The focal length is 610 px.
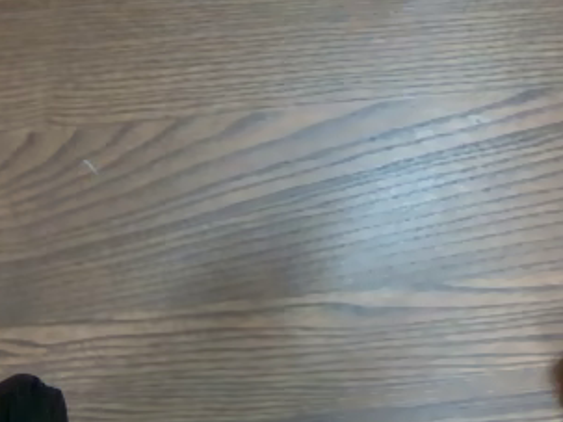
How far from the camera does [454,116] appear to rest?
0.383 m

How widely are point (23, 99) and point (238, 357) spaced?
21.5 cm

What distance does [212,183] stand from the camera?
39.0cm

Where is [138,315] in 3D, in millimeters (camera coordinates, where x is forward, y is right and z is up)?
(386, -87, -64)

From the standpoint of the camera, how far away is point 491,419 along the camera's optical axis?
0.365 metres

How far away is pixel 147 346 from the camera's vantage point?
0.384 m

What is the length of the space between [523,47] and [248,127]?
0.189 meters

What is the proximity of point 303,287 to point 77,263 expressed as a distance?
142mm

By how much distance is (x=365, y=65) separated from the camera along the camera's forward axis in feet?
1.281

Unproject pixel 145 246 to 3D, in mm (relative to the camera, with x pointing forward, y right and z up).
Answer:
(390, -83, -22)

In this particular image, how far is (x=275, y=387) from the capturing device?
37.6 cm

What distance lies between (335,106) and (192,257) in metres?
0.132

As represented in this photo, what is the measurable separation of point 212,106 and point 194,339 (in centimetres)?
14.7

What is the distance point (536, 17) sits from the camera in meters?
0.385

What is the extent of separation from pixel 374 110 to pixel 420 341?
14.9cm

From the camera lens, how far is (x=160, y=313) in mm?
385

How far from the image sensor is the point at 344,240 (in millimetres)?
381

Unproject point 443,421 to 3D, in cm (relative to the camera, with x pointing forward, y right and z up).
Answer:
(36.7, 10.0, -13.0)
